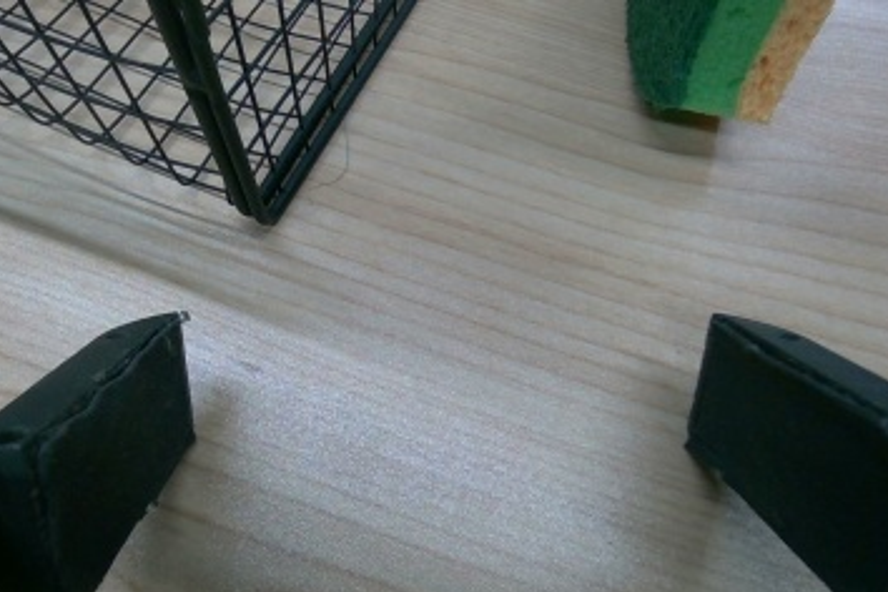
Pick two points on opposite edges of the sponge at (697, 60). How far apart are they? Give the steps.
Actual size ≈ 3.8 cm
Endpoints: (630, 60), (798, 60)
Apparent size = 798 - 630 = 168 px
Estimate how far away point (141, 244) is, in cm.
11.7
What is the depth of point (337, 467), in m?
0.096
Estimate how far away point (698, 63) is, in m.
0.113
